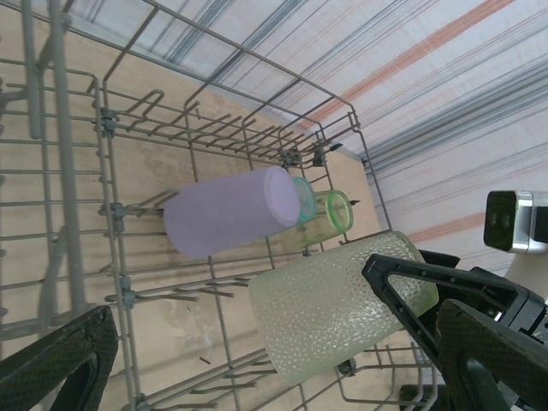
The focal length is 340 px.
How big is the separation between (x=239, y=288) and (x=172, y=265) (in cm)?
10.7

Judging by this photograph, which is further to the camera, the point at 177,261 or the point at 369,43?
the point at 369,43

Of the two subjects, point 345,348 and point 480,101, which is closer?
point 345,348

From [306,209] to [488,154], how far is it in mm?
638

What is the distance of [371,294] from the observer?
0.208 metres

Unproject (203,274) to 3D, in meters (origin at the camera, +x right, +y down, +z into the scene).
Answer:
(-0.087, 0.092, 0.435)

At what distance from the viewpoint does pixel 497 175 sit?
0.776 metres

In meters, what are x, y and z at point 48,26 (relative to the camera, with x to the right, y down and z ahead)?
(-0.267, -0.212, 0.397)

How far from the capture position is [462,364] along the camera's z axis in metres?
0.082

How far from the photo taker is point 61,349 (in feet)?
0.239

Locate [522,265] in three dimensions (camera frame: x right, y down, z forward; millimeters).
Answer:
(169, 42, 221)

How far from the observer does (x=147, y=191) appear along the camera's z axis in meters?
0.417

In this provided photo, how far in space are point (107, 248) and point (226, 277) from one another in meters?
0.157

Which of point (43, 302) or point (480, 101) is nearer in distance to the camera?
point (43, 302)

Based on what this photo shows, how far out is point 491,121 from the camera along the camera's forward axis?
79.9 cm

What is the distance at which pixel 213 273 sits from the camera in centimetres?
44.2

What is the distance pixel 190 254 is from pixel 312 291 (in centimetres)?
19.6

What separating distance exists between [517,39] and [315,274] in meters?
0.705

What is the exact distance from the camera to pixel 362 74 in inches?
26.26

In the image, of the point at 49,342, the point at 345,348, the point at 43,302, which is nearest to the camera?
the point at 49,342

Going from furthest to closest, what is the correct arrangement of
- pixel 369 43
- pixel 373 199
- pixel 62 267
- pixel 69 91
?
pixel 373 199
pixel 369 43
pixel 69 91
pixel 62 267

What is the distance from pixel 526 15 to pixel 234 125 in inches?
21.51

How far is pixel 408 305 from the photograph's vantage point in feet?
0.657
